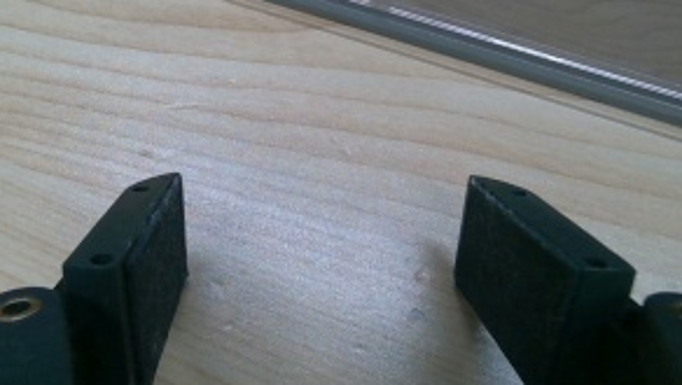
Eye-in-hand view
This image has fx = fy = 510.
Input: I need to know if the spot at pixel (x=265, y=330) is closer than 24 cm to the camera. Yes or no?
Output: Yes
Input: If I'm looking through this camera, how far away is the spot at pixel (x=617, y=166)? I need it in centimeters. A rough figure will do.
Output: 13 cm
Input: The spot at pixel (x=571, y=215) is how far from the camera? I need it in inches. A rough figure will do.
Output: 5 in
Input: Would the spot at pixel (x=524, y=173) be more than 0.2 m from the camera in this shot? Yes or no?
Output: No
